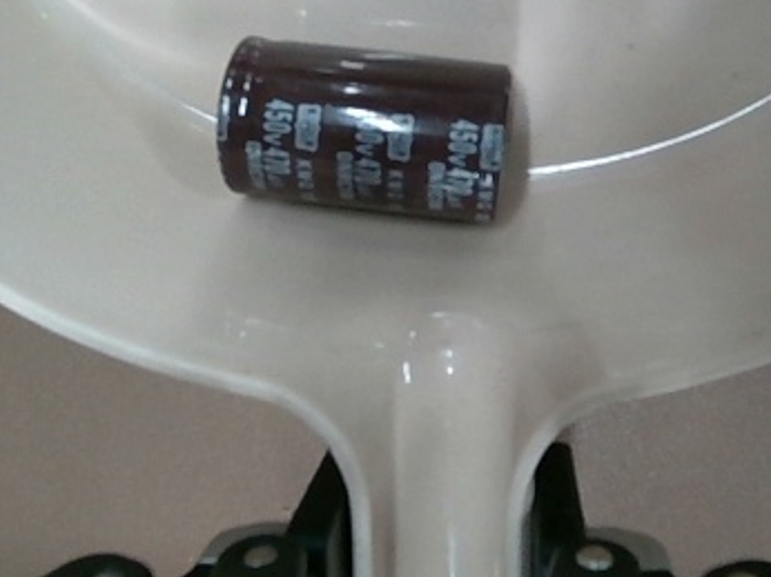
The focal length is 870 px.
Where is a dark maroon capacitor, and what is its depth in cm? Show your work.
Pixel: (328, 125)
Edge pixels: (219, 112), (507, 146)
Span in the image = sqrt((507 - 219)^2 + (146 - 112)^2) = 290 px
Physical span: about 5.5 cm
Depth = focal length * physical span / span in the image = 870 * 5.5 / 290 = 16.5 cm
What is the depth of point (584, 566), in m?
0.115
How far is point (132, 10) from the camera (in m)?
0.177
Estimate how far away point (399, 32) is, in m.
0.177
